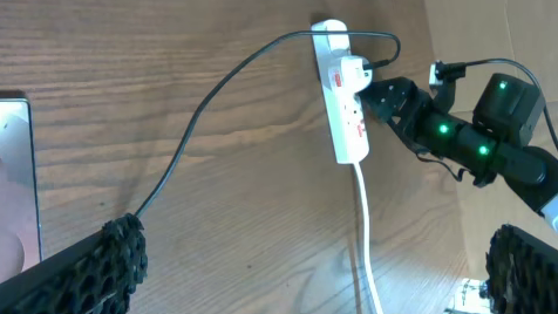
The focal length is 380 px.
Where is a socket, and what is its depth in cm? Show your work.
Location: (344, 76)
Edge pixels: (338, 35), (362, 158)
Size in the image = √((362 − 338)² + (158 − 35)²) = 125 px
True size ≈ 18.2 cm
Depth = focal length × true size ÷ size in the image = 380 × 18.2 ÷ 125 = 55.3 cm
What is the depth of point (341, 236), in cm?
54.4
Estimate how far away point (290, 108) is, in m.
0.489
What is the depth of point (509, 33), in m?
0.784
